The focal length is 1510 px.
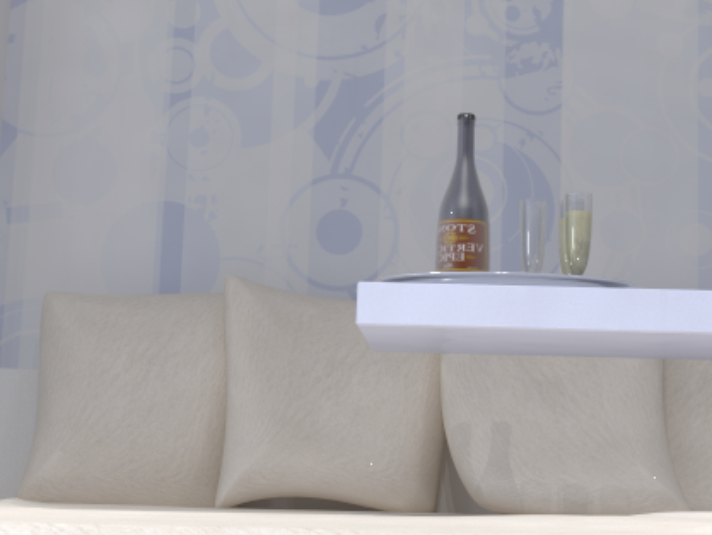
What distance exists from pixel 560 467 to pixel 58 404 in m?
1.11

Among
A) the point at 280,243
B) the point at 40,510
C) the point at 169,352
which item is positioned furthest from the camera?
the point at 280,243

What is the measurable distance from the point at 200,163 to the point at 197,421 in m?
0.75

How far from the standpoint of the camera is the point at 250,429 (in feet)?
10.6

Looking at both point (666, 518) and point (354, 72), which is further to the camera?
point (354, 72)

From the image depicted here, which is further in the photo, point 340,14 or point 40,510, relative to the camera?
point 340,14

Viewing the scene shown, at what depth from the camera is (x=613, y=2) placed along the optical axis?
12.4ft

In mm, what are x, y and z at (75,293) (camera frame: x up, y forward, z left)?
(-59, 3569, 646)

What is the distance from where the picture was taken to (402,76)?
3790mm

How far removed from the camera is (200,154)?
3.79m

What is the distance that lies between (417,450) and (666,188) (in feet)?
3.12

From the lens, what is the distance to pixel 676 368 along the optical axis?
11.0ft

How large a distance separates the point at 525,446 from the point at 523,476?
71 mm

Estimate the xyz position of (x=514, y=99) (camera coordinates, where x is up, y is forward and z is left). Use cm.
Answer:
(42, 376, -40)

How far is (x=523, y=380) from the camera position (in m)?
3.28

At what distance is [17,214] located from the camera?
380 cm

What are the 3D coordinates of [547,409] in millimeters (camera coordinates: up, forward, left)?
(-305, 3237, -412)

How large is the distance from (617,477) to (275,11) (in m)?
1.49

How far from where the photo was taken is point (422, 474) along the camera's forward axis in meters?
3.31

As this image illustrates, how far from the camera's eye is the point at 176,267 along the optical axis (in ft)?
12.3

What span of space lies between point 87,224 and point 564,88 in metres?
1.23

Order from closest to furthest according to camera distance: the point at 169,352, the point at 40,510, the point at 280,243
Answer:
the point at 40,510 < the point at 169,352 < the point at 280,243
